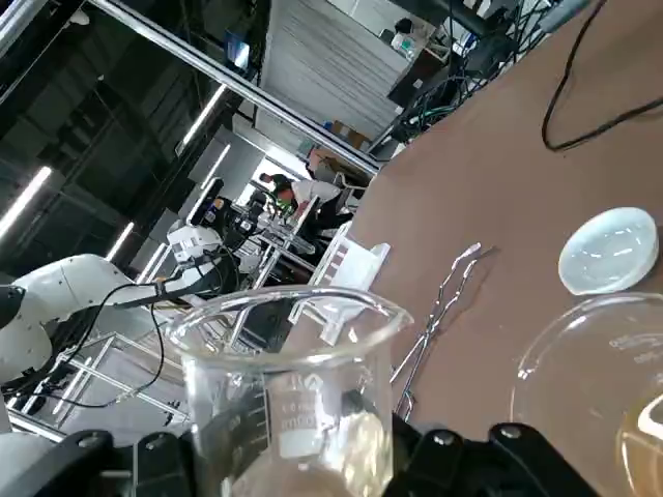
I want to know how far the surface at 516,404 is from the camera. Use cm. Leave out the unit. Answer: 29.2
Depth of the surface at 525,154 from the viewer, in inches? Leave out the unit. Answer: 19.5
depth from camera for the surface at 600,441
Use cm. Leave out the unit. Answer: 21.8
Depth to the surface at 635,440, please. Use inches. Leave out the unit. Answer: 8.0
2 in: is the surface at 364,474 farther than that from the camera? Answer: yes
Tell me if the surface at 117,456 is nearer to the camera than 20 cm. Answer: yes
